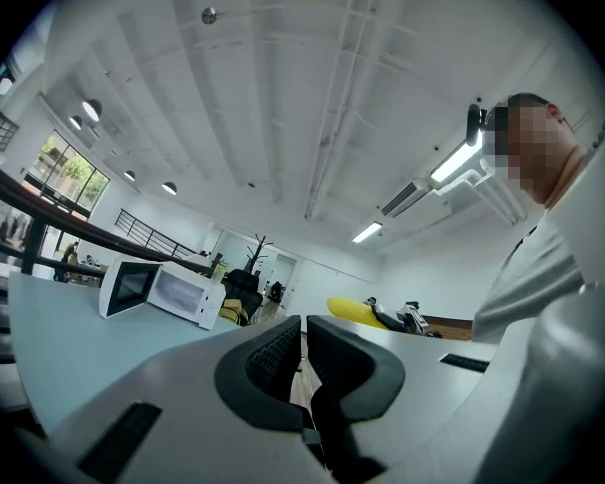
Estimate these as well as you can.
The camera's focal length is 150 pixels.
Judge whether the corn seen at [356, 311] lies more than 0.12 meters away from the camera.
Yes

How far back from the lens is the surface at [272, 139]? Roughly is fine.
2.7 meters

What distance is the surface at [336, 257] from the camera at? Roughly is fine.
4.6 meters

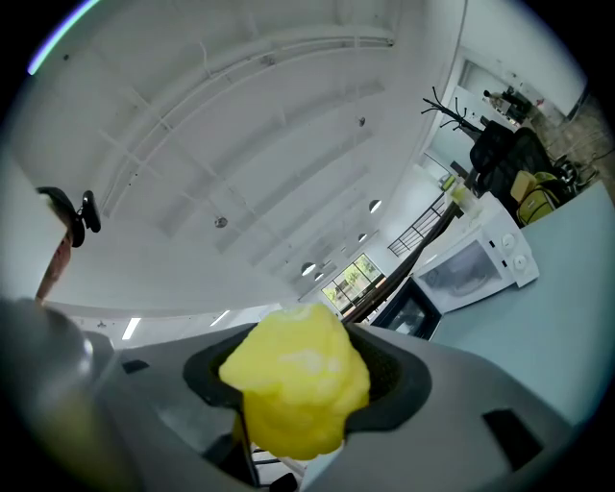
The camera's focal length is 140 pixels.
Judge whether the surface at [334, 133] lies more than 1 meter away from the camera.
Yes

How far back from the lens is the surface at [237, 131]? Roughly is fine.
1.7 meters

What distance is the surface at [432, 196] from the camera at? Roughly is fine.
3.6 meters

